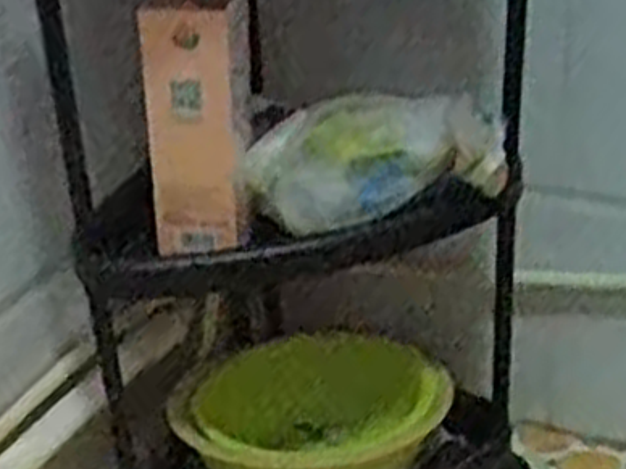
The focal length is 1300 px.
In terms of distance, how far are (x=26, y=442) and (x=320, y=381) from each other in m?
0.26

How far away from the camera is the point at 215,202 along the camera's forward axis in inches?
38.22

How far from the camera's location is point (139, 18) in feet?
2.90

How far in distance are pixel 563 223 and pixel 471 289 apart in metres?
0.14

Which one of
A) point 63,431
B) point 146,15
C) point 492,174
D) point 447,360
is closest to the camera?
point 146,15

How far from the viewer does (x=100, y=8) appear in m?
0.87

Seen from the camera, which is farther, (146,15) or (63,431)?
(63,431)

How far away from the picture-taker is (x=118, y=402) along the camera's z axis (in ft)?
3.54

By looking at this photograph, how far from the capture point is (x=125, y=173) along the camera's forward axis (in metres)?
0.95

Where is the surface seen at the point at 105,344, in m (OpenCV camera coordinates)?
(-0.164, 0.087, 1.023)

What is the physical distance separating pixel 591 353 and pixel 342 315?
0.23m

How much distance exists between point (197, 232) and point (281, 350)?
0.21 metres

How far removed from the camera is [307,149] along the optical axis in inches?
37.38

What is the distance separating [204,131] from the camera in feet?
3.07

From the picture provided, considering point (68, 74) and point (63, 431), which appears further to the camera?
point (63, 431)

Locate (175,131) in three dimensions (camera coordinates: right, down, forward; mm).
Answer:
(-99, -74, 937)

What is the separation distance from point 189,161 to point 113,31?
115 mm

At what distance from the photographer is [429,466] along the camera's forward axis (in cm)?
125.0

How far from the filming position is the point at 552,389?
1238 mm

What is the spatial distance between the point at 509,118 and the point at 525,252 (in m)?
0.21

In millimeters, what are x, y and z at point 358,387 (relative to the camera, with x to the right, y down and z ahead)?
(40, 135, 1134)

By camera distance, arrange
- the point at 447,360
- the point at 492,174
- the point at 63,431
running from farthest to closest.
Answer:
the point at 447,360, the point at 63,431, the point at 492,174
